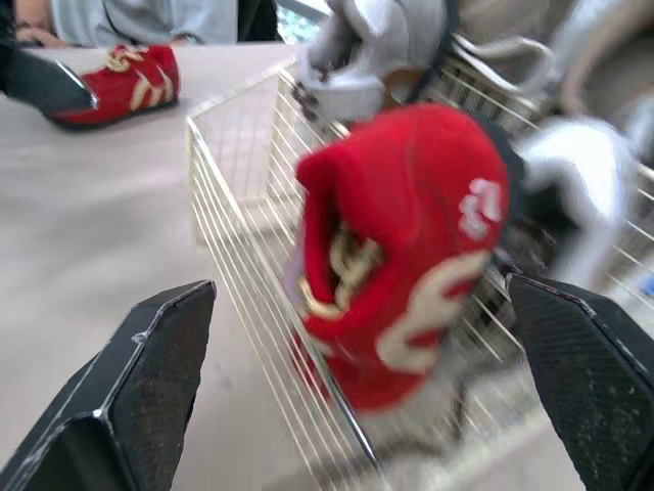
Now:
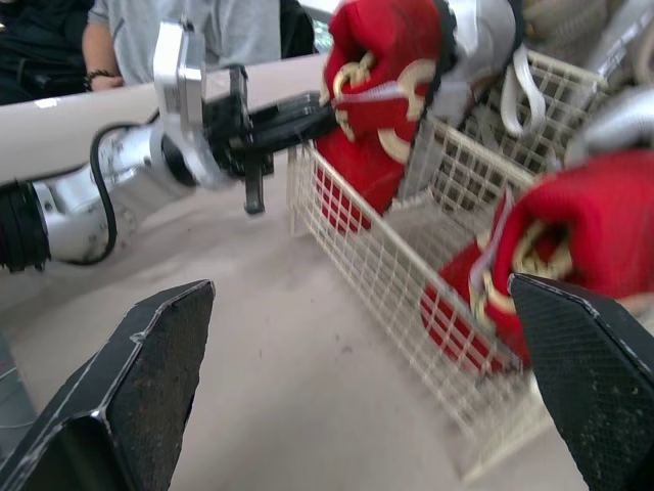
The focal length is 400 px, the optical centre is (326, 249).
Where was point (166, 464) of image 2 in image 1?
on the gripper
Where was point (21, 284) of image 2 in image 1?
out of view
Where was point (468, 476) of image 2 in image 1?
out of view
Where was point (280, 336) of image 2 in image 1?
hidden
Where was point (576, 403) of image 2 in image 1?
on the gripper
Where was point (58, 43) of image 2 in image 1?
out of view
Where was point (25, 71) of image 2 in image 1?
out of view
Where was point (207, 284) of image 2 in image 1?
on the gripper
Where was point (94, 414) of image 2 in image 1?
on the gripper
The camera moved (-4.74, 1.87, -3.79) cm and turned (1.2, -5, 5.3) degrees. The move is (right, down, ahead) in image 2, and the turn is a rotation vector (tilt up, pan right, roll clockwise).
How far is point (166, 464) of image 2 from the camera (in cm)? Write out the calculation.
Same point in image 1: it moves with the camera, so can't triangulate
Depth: about 7.1 cm
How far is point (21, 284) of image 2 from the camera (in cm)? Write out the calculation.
Same point in image 1: out of view, so can't triangulate
Depth: about 29.4 cm
